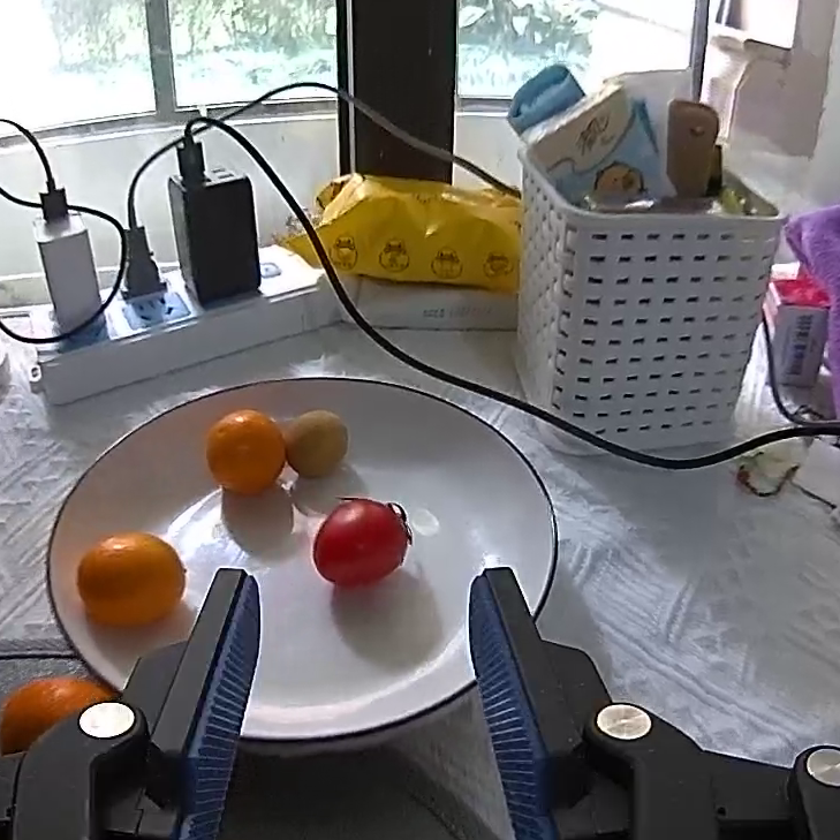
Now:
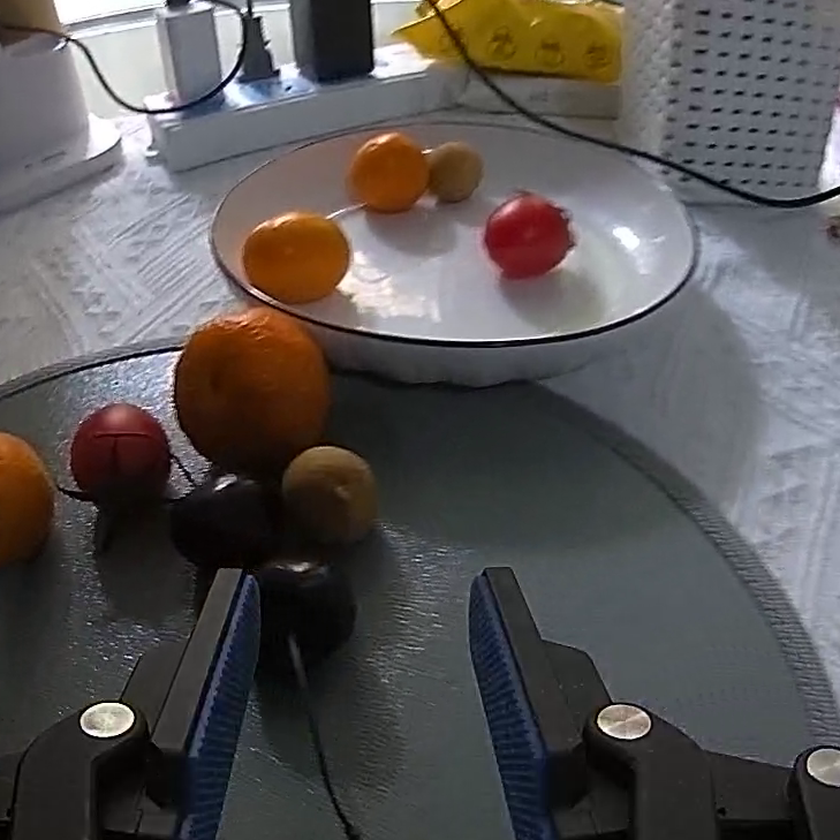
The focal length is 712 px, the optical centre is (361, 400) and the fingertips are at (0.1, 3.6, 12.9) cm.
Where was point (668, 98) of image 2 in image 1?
[558, 347]
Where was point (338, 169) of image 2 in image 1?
[200, 440]
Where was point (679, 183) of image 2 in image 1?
[565, 444]
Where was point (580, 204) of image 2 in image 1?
[441, 487]
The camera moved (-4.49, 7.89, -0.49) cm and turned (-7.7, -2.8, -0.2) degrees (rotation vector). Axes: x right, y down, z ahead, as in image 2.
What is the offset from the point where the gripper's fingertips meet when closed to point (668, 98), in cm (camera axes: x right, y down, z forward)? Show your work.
In image 1: (558, 347)
Lens distortion: too large to triangulate
Depth by eye ≈ 28.1 cm
Right of the camera ≈ 14.0 cm
Down from the camera ≈ -13.7 cm
Offset = (right, down, depth) - fingertips = (14.0, -13.7, 28.1) - (0.1, 3.6, 12.9) = (13.9, -17.3, 15.2) cm
Would the fingertips close on that exact spot? no
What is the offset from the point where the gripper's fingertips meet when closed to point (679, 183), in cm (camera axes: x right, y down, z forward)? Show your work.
In image 1: (565, 444)
Lens distortion: too large to triangulate
Depth by eye ≈ 30.3 cm
Right of the camera ≈ 15.1 cm
Down from the camera ≈ -10.3 cm
Offset = (right, down, depth) - fingertips = (15.1, -10.3, 30.3) - (0.1, 3.6, 12.9) = (15.0, -13.9, 17.4) cm
Would the fingertips close on that exact spot? no
